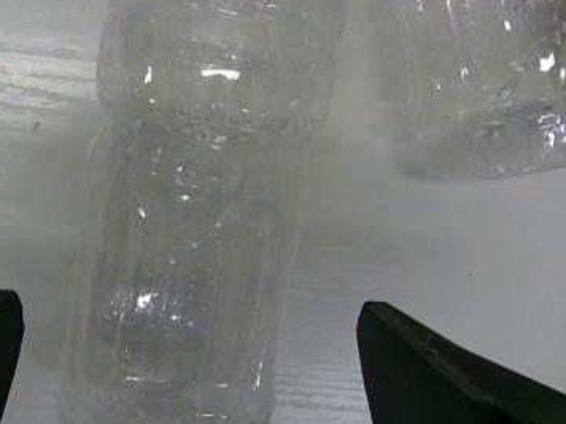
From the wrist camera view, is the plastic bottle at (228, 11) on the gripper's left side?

No.

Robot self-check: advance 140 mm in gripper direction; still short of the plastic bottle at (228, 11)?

No.

